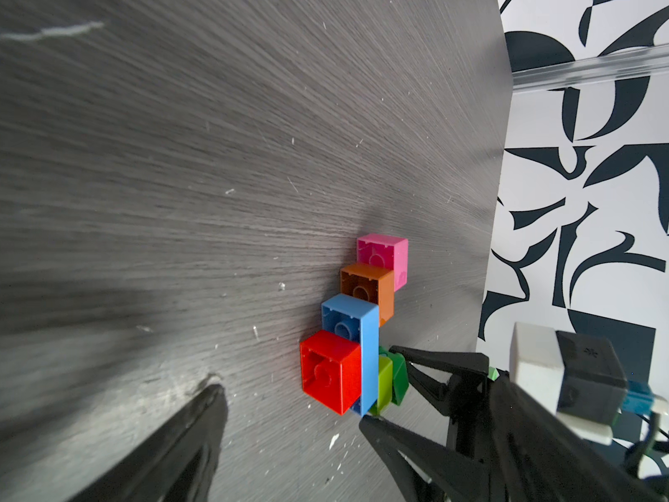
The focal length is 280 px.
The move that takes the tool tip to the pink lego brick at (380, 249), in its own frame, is 2 centimetres to the right, 0 centimetres up and 10 centimetres forward.
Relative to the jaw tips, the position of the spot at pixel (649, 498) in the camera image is lower.
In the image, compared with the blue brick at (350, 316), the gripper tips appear lower.
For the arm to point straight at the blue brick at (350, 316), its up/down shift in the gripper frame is 2 centimetres down.
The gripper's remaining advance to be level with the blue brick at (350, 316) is 6 centimetres.
